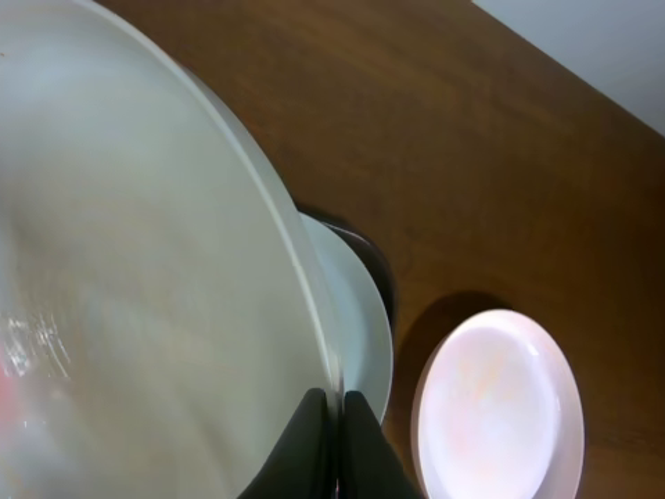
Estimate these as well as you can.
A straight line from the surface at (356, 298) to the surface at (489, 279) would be 152 millimetres long.
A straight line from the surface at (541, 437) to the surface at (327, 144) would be 310 millimetres long.
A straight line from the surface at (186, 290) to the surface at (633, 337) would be 532 millimetres long.
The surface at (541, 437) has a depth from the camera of 390 millimetres.
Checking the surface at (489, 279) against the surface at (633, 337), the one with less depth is the surface at (489, 279).
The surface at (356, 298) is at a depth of 316 millimetres.
